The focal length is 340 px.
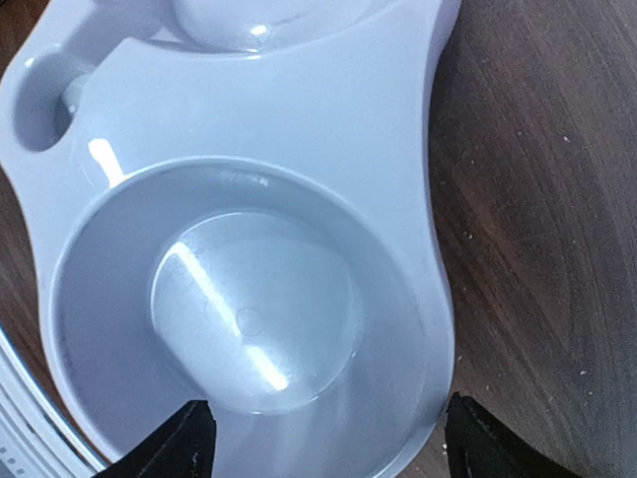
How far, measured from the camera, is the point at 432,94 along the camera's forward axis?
0.13 m

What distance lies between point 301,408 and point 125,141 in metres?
0.12

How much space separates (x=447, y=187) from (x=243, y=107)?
3.53 inches

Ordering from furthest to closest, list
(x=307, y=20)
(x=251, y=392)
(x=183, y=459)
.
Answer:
(x=251, y=392)
(x=307, y=20)
(x=183, y=459)

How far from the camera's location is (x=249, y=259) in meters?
0.13

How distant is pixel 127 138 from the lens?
81 millimetres

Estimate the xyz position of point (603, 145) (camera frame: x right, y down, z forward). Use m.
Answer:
(0.146, -0.048, 0.130)

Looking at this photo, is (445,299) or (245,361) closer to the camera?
(445,299)

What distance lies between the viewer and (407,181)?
81 millimetres

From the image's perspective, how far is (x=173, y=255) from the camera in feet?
0.43

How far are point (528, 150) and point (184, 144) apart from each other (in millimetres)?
139

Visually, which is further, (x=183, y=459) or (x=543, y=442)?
(x=543, y=442)

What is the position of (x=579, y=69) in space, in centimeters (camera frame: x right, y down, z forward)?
(13.3, -8.6, 12.5)

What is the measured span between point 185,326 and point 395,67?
12.6cm

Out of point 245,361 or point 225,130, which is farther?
point 245,361

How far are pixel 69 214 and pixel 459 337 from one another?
0.520 feet

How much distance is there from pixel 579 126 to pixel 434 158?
0.08 metres

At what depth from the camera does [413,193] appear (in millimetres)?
82

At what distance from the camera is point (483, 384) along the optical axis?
146 mm

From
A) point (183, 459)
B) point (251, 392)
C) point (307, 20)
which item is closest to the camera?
point (183, 459)

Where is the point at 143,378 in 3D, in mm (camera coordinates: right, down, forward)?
(-74, 59, 125)

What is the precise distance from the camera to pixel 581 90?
0.415 ft

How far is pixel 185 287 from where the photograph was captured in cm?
13.5
